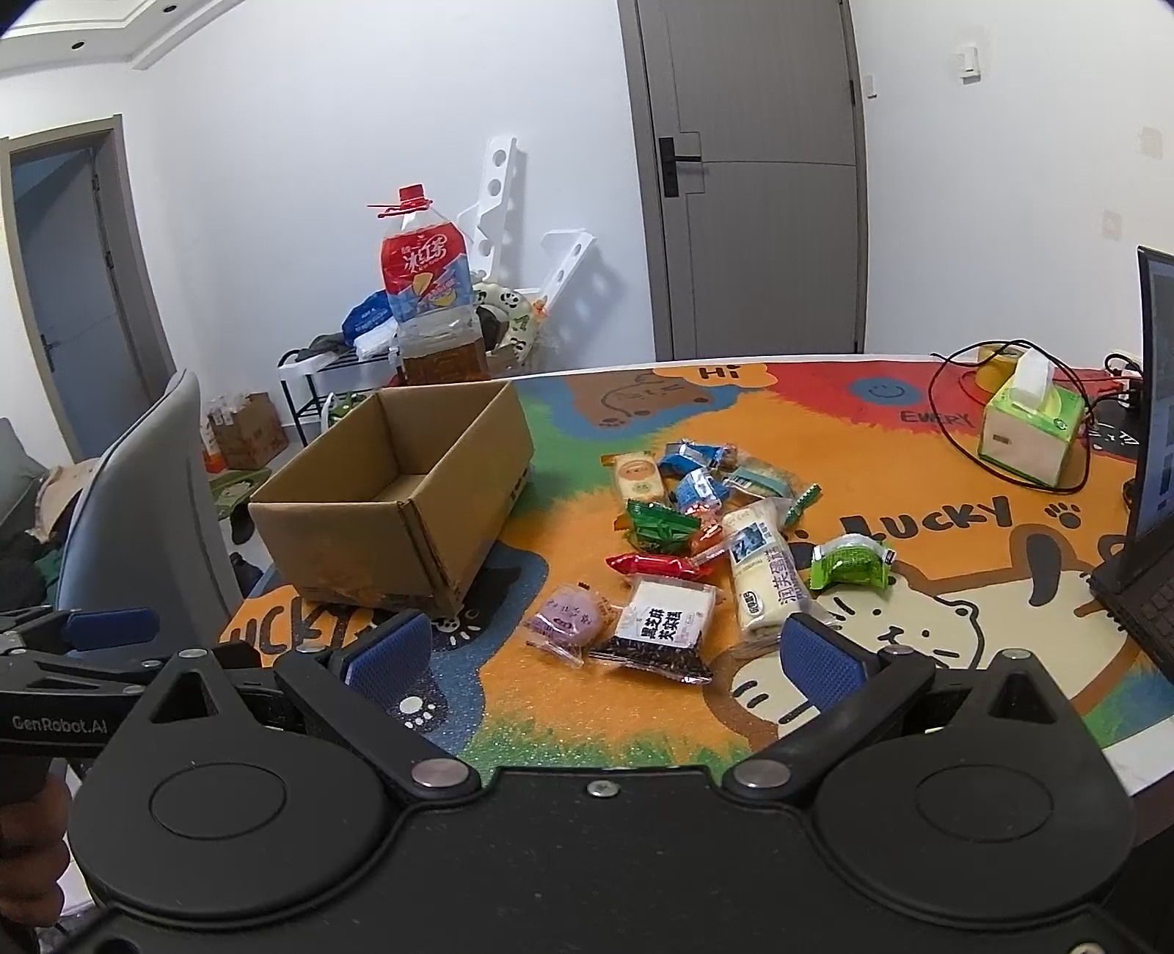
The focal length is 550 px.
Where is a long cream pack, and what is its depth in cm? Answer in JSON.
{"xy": [764, 576], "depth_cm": 32.8}
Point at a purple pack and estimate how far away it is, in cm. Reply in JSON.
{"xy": [569, 616], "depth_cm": 32.8}
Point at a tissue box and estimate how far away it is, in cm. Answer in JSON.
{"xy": [1032, 433], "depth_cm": 39.2}
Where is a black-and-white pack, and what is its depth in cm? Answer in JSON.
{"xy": [661, 624], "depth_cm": 30.5}
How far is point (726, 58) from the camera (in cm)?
149.2
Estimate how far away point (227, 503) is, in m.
2.002
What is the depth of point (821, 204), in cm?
175.9
